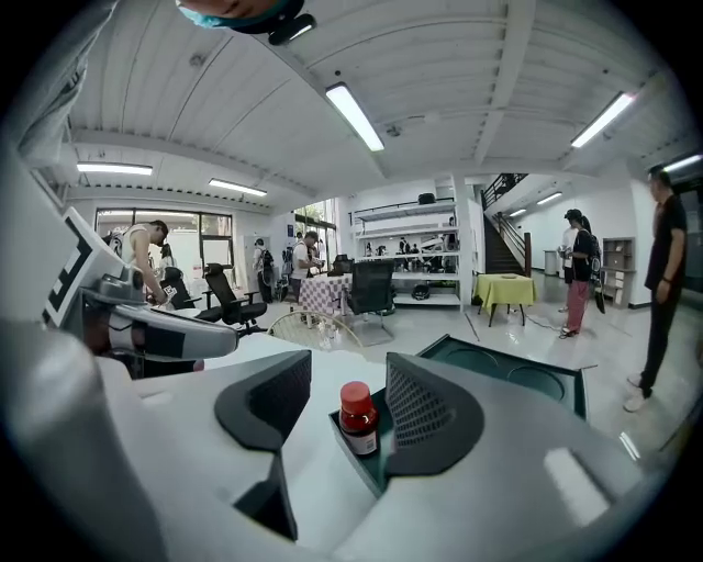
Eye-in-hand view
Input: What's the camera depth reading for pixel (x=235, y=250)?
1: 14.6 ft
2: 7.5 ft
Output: 1
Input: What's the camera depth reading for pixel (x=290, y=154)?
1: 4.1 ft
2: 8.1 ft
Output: 2
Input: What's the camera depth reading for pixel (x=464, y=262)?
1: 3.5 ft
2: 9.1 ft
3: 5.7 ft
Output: 2
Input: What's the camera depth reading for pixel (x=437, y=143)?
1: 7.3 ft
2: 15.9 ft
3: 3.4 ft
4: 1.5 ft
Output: 1
